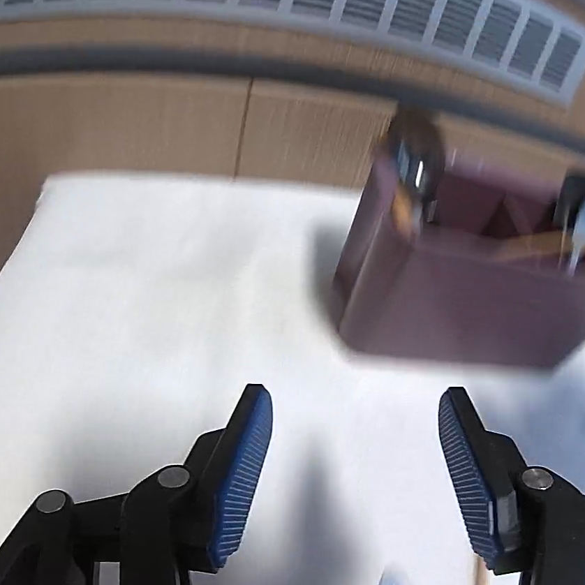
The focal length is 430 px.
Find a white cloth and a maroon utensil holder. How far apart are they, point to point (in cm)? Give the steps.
White cloth: at (143, 295), depth ~ 24.5 cm
Maroon utensil holder: at (434, 292), depth ~ 20.8 cm
Difference across the image ~ 17.0 cm
Depth difference = 24.5 - 20.8 = 3.7 cm
Total distance = sqrt(difference across the image**2 + depth difference**2) = sqrt(17.0**2 + 3.7**2) = 17.4 cm
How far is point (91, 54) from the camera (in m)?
0.242
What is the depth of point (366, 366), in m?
0.256
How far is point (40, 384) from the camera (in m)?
0.183
